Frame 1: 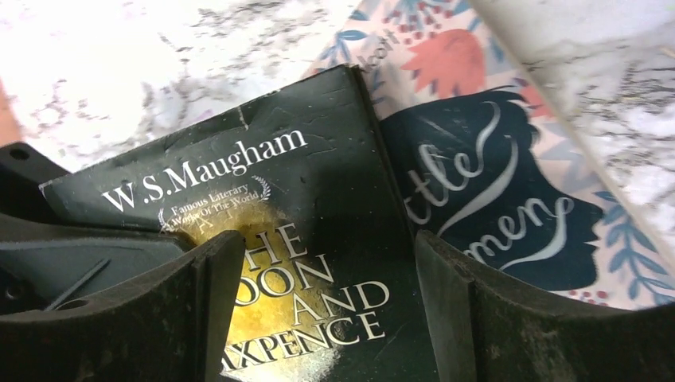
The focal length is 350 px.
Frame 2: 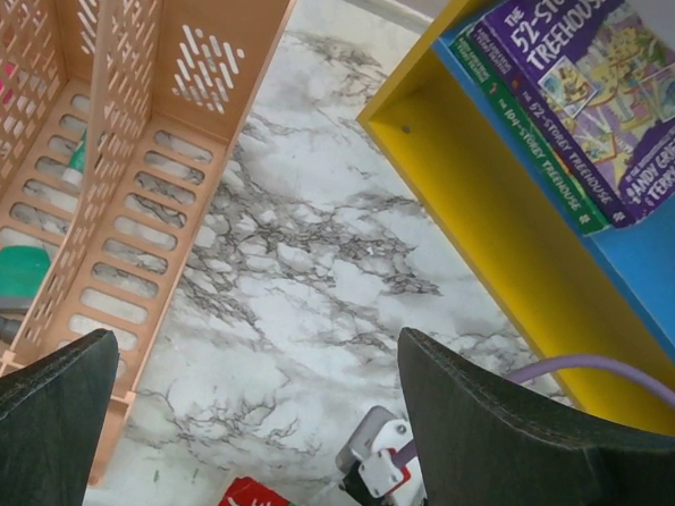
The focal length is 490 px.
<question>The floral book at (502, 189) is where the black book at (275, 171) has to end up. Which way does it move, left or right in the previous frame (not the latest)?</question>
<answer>right</answer>
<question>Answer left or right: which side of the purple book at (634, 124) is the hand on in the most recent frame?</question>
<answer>left</answer>
